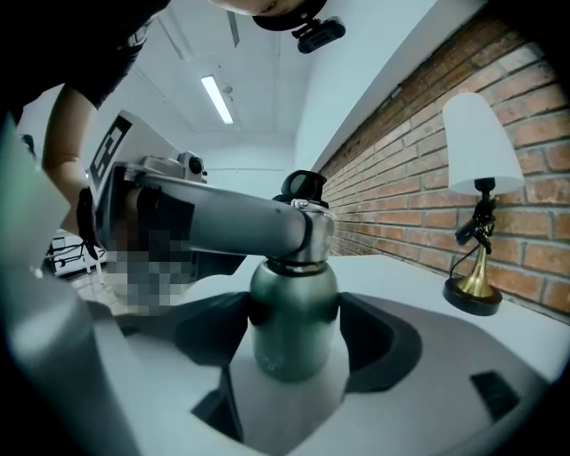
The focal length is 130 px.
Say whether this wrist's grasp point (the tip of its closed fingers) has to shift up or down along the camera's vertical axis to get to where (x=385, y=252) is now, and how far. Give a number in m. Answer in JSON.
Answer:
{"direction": "down", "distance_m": 0.060}

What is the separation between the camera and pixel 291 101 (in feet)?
6.90

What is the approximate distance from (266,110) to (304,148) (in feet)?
5.79

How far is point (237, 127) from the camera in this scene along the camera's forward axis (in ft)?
10.09

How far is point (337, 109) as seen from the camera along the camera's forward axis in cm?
64.4

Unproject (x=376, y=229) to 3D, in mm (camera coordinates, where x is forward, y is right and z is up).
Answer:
(585, 416, -12)

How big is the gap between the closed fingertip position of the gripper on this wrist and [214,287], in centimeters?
23.5

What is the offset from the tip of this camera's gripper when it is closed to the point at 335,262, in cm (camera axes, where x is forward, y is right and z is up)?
(33.7, 16.3, -7.0)

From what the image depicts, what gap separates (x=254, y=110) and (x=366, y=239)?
350.3cm

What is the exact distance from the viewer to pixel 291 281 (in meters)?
0.07

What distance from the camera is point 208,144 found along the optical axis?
3196 millimetres

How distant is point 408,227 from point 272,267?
54.9cm

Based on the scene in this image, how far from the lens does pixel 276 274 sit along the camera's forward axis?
0.07m

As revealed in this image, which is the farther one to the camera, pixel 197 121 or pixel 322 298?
pixel 197 121

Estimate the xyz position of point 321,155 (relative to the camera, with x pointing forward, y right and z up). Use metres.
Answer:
(1.065, 0.267, 0.617)

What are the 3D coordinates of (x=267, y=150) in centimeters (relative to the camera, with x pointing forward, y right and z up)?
(336.6, -61.4, 210.7)

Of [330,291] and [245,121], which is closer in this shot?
[330,291]

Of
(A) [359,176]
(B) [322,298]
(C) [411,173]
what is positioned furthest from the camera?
(A) [359,176]

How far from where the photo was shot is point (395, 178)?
0.45 metres

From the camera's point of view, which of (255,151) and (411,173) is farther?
(255,151)

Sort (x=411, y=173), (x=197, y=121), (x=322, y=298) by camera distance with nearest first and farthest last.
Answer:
1. (x=322, y=298)
2. (x=411, y=173)
3. (x=197, y=121)

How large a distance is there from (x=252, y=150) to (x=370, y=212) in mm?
3679

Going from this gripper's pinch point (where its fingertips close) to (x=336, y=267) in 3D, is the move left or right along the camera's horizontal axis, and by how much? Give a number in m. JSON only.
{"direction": "right", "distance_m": 0.149}

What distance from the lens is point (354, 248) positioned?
2.564 ft

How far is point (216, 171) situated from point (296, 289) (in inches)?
163.91

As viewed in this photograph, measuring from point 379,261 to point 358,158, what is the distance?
0.63 meters

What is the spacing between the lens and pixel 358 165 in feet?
2.42
